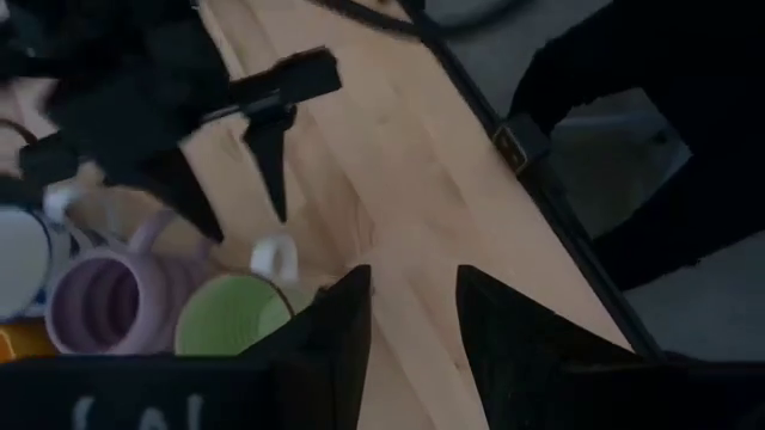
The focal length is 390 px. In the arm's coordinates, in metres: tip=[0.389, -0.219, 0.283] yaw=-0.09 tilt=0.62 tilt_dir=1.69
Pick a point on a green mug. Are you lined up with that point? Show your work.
Green mug: at (233, 315)
Spot straight below the gripper: (439, 309)
Offset right in the picture ≈ -0.137 m
Offset up in the picture ≈ -0.007 m
Picture right, in the arm's axes = (cos(yaw), sin(yaw)) = (cos(-0.09), sin(-0.09)) = (0.996, -0.090)
Picture up, in the arm's axes = (-sin(yaw), cos(yaw)) = (0.090, 0.996)
Move = offset right × picture right + offset up × picture up = -0.137 × (0.996, -0.090) + (-0.007) × (0.090, 0.996) = (-0.137, 0.005) m
Target = tip + move = (0.389, -0.219) + (-0.137, 0.005) = (0.252, -0.214) m
Length of the move = √((-0.137)² + 0.005²) = 0.137 m
Lined up (within 0.02 m)? 0.137 ≥ 0.02, so no
